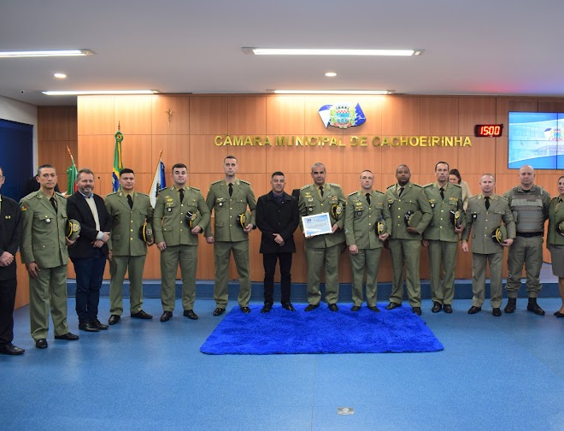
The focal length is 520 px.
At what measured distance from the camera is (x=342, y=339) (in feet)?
18.5

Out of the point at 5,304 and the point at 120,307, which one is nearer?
the point at 5,304

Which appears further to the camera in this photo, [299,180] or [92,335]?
[299,180]

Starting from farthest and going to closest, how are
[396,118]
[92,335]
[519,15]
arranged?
[396,118]
[92,335]
[519,15]

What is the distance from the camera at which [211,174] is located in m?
8.99

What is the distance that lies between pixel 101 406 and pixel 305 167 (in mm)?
5816

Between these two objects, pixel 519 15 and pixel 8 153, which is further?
pixel 8 153

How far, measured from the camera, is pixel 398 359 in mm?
5056

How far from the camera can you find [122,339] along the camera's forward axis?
5833mm

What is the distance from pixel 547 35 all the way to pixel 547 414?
3801 mm

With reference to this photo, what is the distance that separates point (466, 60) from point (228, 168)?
3.31 m

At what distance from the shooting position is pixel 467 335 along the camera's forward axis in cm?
588

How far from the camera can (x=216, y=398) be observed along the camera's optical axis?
4126mm

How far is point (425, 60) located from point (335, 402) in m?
4.42

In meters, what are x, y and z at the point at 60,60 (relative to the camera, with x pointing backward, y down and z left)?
(-6.63, -1.97, 2.81)

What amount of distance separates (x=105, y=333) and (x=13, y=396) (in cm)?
186

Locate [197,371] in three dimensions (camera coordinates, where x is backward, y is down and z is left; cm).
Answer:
(-476, 142, 77)

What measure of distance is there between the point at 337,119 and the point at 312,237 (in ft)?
9.12

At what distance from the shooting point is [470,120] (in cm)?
899

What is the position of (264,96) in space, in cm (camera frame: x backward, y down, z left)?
(-899, -206, 30)

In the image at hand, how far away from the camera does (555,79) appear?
25.4 ft

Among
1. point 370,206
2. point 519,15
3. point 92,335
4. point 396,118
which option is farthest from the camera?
point 396,118

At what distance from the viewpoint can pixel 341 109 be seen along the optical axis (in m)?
9.01
